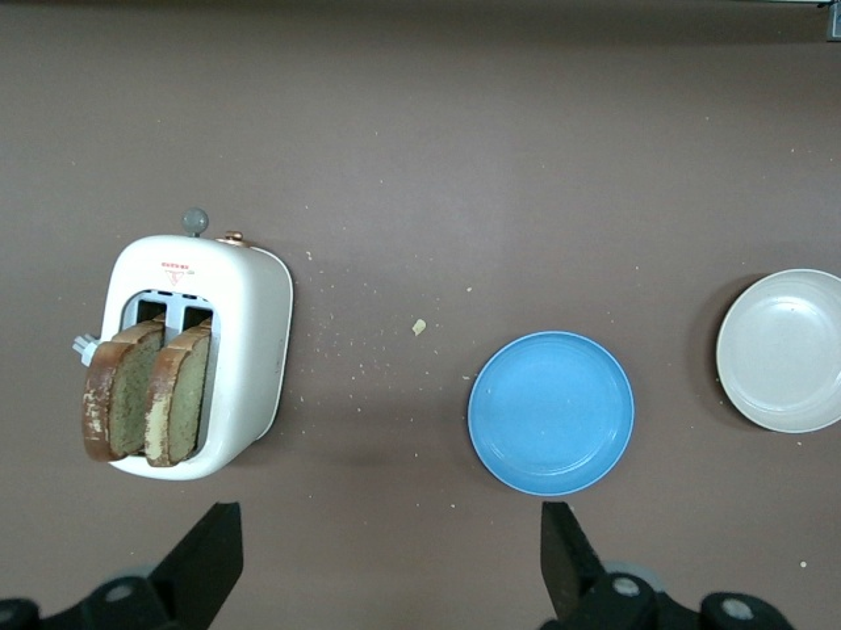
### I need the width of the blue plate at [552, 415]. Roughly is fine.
About 20cm

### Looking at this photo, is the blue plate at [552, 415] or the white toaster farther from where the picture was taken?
The blue plate

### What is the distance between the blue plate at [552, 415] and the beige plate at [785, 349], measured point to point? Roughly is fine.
About 30cm

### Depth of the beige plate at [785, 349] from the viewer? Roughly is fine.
About 62cm

